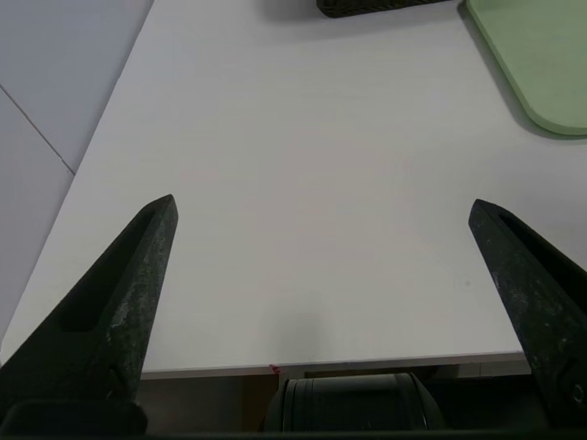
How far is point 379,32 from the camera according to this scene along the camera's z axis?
46.5 centimetres

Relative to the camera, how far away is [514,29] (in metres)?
0.426

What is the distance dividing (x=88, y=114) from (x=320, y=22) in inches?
11.76

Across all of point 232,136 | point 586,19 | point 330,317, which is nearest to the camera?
point 330,317

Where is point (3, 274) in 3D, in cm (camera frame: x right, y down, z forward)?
(-21.8, 4.1, 29.5)

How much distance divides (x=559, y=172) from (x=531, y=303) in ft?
0.884

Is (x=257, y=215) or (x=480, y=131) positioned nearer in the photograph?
(x=257, y=215)

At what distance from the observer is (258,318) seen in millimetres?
265

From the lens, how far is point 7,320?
0.958 ft

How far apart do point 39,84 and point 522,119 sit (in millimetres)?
431

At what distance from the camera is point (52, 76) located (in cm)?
37.1

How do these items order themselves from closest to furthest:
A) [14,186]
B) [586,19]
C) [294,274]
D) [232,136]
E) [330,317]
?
[330,317] → [294,274] → [14,186] → [232,136] → [586,19]

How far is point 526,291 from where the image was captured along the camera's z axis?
0.299 ft

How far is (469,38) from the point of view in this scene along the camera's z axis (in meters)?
0.432

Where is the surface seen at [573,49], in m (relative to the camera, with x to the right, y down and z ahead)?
(0.282, -0.172, 0.392)

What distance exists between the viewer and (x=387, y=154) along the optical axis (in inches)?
13.38

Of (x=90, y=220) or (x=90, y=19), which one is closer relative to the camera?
(x=90, y=220)

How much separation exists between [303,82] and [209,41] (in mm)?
172

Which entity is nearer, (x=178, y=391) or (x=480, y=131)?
(x=178, y=391)

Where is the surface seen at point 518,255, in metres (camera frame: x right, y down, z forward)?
(0.055, 0.009, 0.095)

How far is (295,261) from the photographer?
0.288 m

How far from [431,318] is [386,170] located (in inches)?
5.17

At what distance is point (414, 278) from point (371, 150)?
0.128 meters
